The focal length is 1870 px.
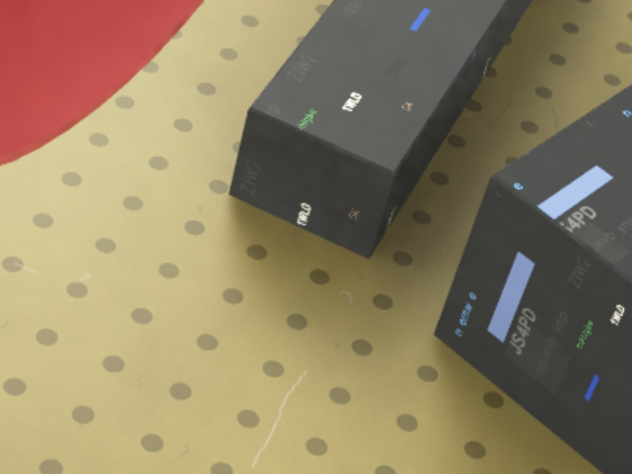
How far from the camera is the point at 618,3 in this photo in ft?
2.166

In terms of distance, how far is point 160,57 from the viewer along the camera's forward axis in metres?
0.592

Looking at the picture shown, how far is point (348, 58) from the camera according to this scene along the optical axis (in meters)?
0.553

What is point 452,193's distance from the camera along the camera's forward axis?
22.59 inches

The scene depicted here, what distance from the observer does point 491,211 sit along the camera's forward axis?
49.1cm

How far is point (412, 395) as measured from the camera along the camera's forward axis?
1.684ft

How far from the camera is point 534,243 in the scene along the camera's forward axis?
0.486 m

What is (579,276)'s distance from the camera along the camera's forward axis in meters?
0.479

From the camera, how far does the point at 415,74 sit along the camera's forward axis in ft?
1.817

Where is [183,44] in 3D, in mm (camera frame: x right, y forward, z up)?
(-42, 598, 62)
